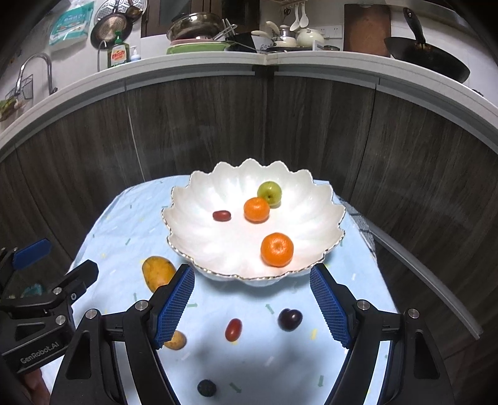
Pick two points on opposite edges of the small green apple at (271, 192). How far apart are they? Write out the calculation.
Real size ≈ 4.7 cm
Edges: (261, 184), (280, 200)
Size in pixels = √((280 − 261)² + (200 − 184)²) = 25 px
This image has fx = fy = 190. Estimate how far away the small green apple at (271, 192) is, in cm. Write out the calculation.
Distance = focal length × real size / size in pixels = 190 × 4.7 / 25 = 35.7 cm
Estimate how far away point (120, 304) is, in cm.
20.7
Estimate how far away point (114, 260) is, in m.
0.26
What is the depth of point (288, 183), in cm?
37.9
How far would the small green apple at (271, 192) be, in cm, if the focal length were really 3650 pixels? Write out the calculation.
Distance = focal length × real size / size in pixels = 3650 × 4.7 / 25 = 686.2 cm
